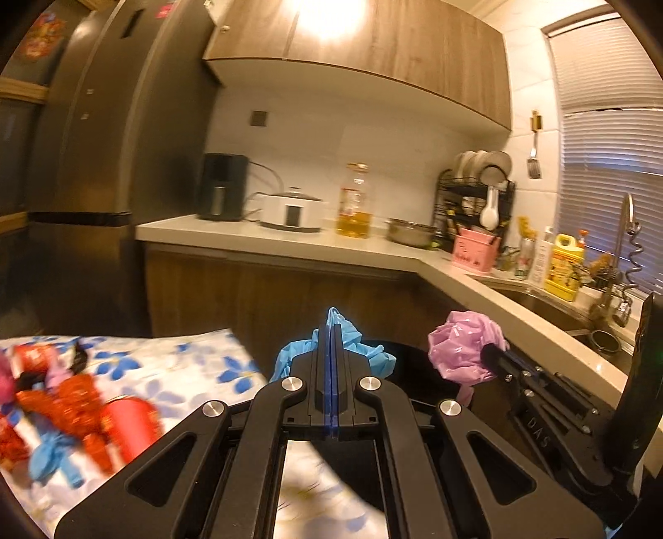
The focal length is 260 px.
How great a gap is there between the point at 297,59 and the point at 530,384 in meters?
1.182

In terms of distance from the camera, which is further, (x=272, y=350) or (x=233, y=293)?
(x=272, y=350)

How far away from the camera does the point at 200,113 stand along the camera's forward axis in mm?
959

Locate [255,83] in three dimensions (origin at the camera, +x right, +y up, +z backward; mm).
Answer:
(-386, 974, -1022)

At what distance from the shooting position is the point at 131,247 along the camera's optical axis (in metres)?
0.671

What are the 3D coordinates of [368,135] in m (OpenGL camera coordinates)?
(0.210, 0.734, -1.238)

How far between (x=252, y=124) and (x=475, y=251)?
47.57 inches

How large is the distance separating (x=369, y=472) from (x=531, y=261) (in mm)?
1028

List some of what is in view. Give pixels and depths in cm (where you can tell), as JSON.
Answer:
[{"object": "glove", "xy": [375, 358]}, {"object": "desk", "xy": [199, 365], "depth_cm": 39.3}]

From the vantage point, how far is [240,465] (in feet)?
0.151

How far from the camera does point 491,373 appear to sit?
15.7 centimetres

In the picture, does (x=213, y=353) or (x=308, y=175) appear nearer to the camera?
(x=213, y=353)

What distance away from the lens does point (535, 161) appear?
0.790 metres

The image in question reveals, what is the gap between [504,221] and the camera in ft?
3.258

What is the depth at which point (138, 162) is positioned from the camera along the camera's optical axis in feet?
2.007

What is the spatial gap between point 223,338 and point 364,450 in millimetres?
384

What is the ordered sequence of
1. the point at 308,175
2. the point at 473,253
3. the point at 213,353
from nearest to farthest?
the point at 213,353 → the point at 473,253 → the point at 308,175

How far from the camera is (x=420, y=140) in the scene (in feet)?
4.158
